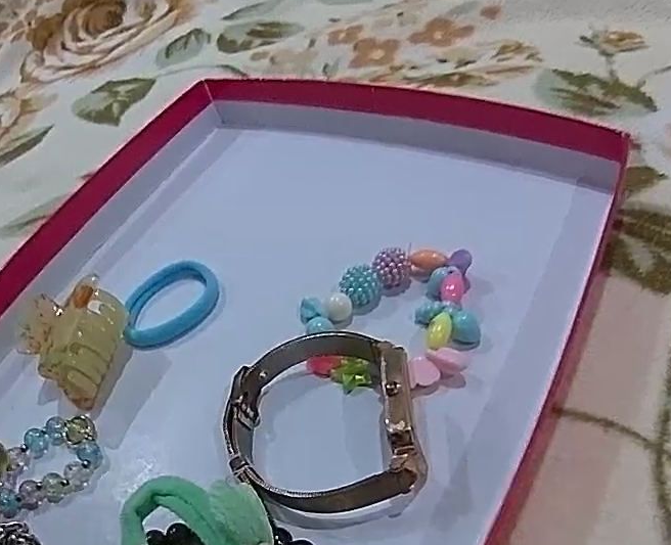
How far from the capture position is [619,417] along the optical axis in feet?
0.561

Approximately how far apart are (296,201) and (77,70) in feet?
1.122

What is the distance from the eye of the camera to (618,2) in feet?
1.153

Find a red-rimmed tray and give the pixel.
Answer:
(521, 481)

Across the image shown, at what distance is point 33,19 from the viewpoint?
53.8 cm

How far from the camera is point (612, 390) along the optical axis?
17.8 cm

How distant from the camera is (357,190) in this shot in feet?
0.879

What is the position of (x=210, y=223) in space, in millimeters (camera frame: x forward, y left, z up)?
(274, 54, 22)

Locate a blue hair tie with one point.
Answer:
(173, 302)

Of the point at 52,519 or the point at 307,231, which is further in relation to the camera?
the point at 307,231

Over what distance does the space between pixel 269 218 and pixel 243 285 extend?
4.0 centimetres

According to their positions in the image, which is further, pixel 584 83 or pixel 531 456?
pixel 584 83

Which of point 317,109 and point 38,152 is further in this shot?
point 38,152

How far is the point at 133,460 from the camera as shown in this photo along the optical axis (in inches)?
7.48

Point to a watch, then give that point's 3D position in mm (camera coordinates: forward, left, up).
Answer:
(326, 435), at (185, 2, -49)

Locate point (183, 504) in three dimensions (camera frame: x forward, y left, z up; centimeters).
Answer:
(15.0, 3.8, -5.9)

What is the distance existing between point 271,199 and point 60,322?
0.357 ft

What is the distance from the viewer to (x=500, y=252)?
0.748 ft

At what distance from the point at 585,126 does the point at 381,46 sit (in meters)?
0.179

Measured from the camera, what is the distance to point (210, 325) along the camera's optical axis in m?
0.228
